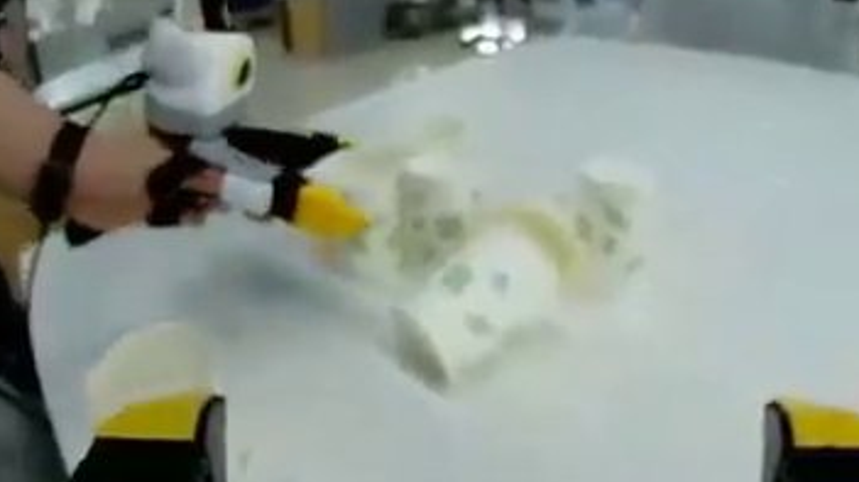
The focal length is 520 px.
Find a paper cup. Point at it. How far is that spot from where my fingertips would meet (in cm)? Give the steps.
Where the fingertips would meet: pixel (531, 388), depth ≈ 12.8 cm
Paper cup: pixel (498, 285), depth ≈ 27.8 cm
Forward = object depth - fingertip depth = 27.8 - 12.8 = 15.0 cm
Right of the fingertips ≈ -0.6 cm
Down from the fingertips ≈ 0.4 cm
Total distance = sqrt(forward^2 + right^2 + down^2) = sqrt(15.0^2 + (-0.6)^2 + 0.4^2) = 15.0 cm
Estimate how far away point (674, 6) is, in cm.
108.0
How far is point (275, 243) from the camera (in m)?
0.434
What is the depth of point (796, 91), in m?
0.763
